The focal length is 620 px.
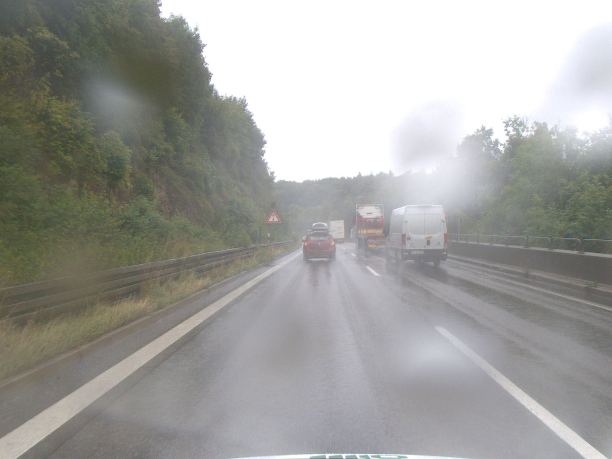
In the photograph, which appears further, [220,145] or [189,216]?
[220,145]

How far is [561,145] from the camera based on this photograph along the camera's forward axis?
3118 centimetres

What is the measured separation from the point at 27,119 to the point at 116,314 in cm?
1386

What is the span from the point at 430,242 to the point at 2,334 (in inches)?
810

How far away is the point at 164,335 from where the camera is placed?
8.84m

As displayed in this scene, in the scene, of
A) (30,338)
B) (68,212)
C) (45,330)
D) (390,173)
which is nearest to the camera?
(30,338)

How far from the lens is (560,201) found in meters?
33.2

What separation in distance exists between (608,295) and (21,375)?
42.4ft

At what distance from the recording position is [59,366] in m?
6.49

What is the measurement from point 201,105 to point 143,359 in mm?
47626

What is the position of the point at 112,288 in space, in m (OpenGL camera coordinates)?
(-3.29, -0.95, -10.61)

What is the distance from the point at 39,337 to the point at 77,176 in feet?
59.3

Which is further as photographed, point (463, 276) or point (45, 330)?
point (463, 276)

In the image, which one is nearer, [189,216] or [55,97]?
[55,97]

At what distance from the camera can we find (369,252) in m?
42.8

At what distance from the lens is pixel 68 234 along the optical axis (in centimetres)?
1724

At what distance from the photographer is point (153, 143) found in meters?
41.5

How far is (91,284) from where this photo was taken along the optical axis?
9637 millimetres

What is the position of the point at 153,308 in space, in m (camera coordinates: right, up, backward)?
(-2.66, -1.32, -10.84)

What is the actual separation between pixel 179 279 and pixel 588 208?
1599 cm

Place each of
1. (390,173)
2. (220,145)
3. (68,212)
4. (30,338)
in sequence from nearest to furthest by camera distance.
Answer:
(30,338) < (68,212) < (390,173) < (220,145)

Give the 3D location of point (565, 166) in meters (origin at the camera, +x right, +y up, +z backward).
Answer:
(13.07, 3.03, -30.64)

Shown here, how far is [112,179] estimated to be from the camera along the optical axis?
2791 centimetres
